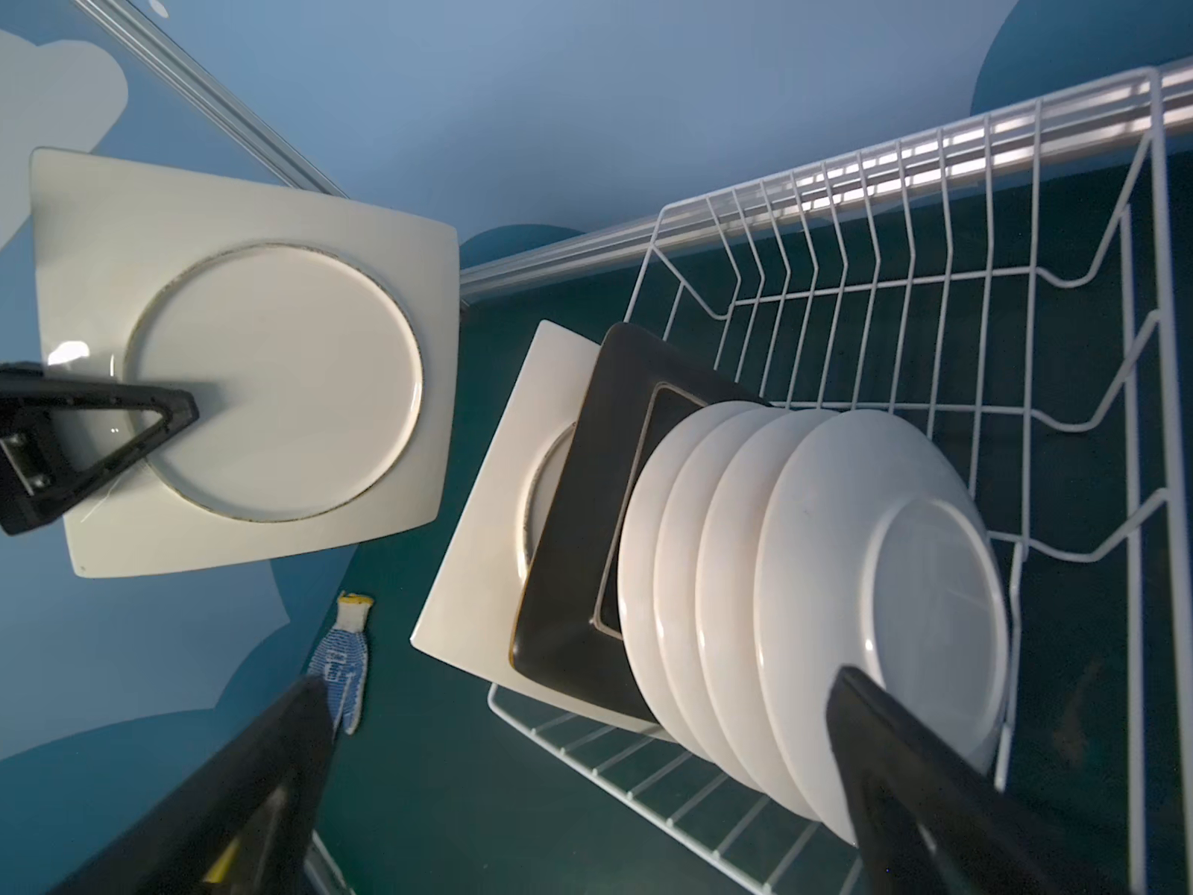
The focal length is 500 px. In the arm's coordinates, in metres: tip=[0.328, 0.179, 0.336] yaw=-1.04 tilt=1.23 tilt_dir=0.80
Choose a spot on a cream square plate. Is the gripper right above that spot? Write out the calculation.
Cream square plate: at (277, 300)
Spot straight below the gripper: (888, 785)
Error right in the image ≈ -0.181 m
Error up in the image ≈ 0.206 m
Image right, in the arm's axes = (cos(yaw), sin(yaw)) = (cos(-1.04), sin(-1.04)) = (0.506, -0.862)
Image up, in the arm's axes = (-sin(yaw), cos(yaw)) = (0.862, 0.506)
Move = error right · image right + error up · image up = -0.181 · (0.506, -0.862) + 0.206 · (0.862, 0.506) = (0.086, 0.260) m
Goal = tip + move = (0.328, 0.179) + (0.086, 0.260) = (0.414, 0.439) m
Distance to move = √(0.086² + 0.260²) = 0.274 m
Lined up (within 0.02 m)? 0.274 ≥ 0.02, so no
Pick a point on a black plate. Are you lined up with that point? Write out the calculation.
Black plate: at (650, 383)
Spot straight below the gripper: (888, 785)
Error right in the image ≈ -0.031 m
Error up in the image ≈ 0.180 m
Image right, in the arm's axes = (cos(yaw), sin(yaw)) = (cos(-1.04), sin(-1.04)) = (0.506, -0.862)
Image up, in the arm's axes = (-sin(yaw), cos(yaw)) = (0.862, 0.506)
Move = error right · image right + error up · image up = -0.031 · (0.506, -0.862) + 0.180 · (0.862, 0.506) = (0.139, 0.118) m
Goal = tip + move = (0.328, 0.179) + (0.139, 0.118) = (0.467, 0.297) m
Distance to move = √(0.139² + 0.118²) = 0.182 m
Lined up (within 0.02 m)? 0.182 ≥ 0.02, so no
